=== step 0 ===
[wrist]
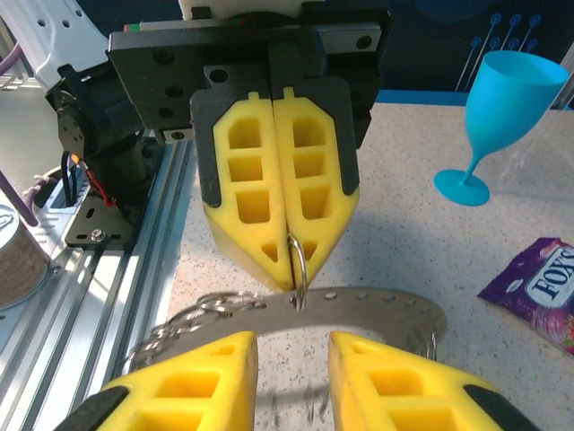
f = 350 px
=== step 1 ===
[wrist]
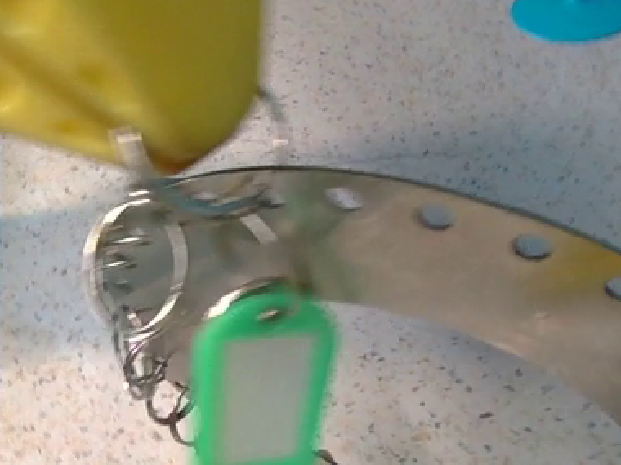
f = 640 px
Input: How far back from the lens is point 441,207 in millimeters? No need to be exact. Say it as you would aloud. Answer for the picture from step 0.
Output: Four hundred forty-nine millimetres
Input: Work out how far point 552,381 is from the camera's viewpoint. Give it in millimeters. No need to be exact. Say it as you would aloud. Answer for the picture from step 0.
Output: Three hundred one millimetres
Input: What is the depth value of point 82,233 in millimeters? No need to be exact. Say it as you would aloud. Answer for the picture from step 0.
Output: Three hundred seventy-two millimetres
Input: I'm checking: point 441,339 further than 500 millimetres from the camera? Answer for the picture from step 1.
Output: Nope
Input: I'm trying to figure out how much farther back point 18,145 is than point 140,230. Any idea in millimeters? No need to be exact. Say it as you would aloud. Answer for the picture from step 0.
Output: Ninety-seven millimetres
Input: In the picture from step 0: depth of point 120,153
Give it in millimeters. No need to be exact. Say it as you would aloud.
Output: Three hundred seventy millimetres
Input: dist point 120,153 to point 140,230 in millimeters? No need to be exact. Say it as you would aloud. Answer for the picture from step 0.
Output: Eighty-six millimetres
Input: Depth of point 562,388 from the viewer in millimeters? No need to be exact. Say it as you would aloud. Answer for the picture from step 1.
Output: Two hundred twenty-seven millimetres
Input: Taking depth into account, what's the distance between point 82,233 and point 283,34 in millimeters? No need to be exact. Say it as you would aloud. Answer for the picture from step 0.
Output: Three hundred forty-two millimetres
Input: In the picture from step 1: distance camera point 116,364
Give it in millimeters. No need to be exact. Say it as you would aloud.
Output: Two hundred seventy-three millimetres
